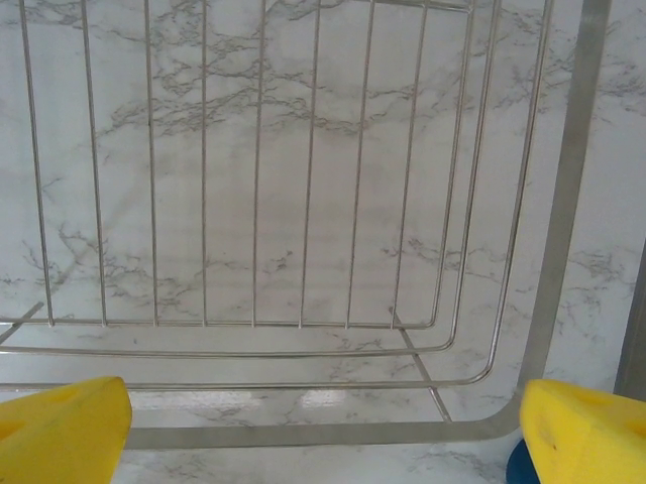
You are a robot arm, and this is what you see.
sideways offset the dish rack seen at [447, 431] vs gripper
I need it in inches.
Estimate: 2.2 inches right.
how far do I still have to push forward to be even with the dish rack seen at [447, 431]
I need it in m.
It's 0.062 meters.
